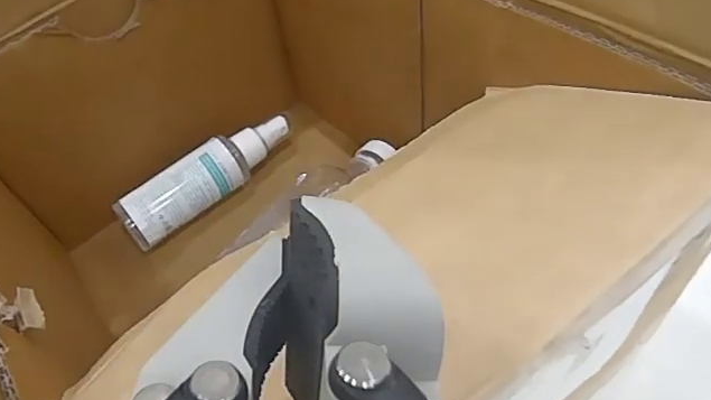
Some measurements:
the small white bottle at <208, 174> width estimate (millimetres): 39
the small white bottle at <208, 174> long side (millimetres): 137
